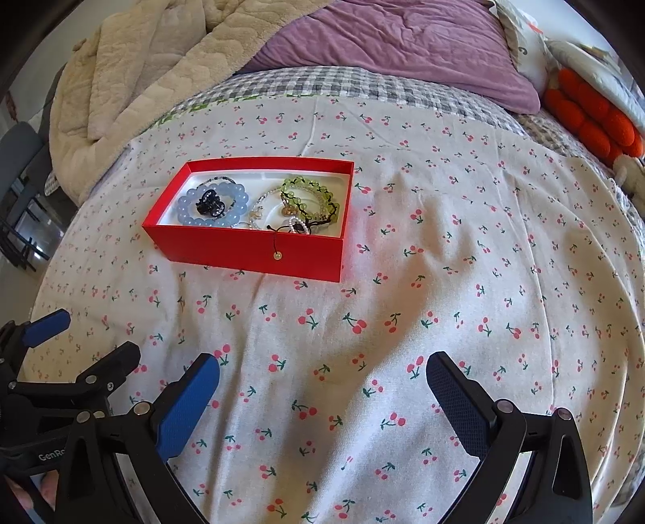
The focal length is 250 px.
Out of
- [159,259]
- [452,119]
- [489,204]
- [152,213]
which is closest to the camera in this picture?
[152,213]

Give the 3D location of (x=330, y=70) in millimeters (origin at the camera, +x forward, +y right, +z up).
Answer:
(363, 14, 429)

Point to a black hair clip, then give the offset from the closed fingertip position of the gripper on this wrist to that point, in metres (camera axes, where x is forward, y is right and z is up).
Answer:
[209,202], offset (0.064, -0.101, 0.107)

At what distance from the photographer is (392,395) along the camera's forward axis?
5.91 inches

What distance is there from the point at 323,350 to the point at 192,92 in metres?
0.577

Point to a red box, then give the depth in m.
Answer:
(250, 252), 0.185 m

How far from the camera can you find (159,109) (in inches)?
13.72

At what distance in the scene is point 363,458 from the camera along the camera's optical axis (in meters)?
0.133

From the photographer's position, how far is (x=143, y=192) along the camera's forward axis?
275 mm

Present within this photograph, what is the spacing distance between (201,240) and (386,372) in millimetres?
170

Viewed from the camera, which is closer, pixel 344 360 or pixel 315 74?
pixel 344 360

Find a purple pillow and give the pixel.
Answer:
(383, 44)

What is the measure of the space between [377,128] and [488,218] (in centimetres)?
19.6

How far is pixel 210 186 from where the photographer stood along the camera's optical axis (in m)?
0.209

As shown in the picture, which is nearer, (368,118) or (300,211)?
(300,211)

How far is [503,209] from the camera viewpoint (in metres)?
0.235

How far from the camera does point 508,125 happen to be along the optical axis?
0.963 feet

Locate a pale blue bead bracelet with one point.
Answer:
(190, 212)

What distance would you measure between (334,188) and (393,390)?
0.167 meters

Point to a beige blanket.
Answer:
[133, 84]

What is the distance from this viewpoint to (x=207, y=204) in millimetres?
193

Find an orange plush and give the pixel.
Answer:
[592,117]

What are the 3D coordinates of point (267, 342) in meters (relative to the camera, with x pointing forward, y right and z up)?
(0.182, -0.043, -0.044)
